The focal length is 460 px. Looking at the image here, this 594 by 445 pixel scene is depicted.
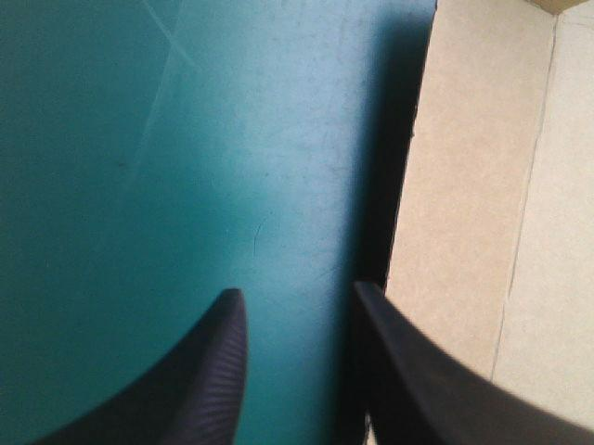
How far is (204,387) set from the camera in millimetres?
76

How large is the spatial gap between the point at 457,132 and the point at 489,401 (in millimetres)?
213

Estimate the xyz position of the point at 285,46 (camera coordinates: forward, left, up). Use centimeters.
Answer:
(24.0, 0.4, 8.0)

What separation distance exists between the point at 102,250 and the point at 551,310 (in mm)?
262

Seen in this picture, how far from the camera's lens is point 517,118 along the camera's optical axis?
0.861 feet

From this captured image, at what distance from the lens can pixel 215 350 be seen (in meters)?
0.086

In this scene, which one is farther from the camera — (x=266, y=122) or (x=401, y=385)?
(x=266, y=122)

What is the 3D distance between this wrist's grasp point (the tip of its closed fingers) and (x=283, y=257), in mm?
132

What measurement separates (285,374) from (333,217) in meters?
0.093

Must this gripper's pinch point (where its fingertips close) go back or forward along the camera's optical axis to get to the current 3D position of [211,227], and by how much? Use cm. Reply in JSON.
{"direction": "forward", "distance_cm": 12.4}

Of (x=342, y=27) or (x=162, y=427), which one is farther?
(x=342, y=27)

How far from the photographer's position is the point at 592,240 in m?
0.280

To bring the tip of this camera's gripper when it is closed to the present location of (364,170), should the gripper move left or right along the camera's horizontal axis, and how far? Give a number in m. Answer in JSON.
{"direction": "right", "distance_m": 0.038}

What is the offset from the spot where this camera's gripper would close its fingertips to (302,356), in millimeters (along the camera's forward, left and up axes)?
(140, -3, -57)

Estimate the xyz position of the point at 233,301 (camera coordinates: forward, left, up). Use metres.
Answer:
(0.105, 0.014, -0.023)

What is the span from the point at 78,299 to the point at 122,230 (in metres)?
0.042

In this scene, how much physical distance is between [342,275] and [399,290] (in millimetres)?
35

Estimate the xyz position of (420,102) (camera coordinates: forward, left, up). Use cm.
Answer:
(25.3, -7.0, 5.3)

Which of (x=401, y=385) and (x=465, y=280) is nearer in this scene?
(x=401, y=385)

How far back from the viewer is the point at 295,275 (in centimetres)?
25.4

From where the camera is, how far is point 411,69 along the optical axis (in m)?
0.252

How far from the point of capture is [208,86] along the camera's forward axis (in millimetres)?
236

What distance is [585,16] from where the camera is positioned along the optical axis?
26.2 cm

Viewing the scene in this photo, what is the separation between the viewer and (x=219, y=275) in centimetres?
24.7
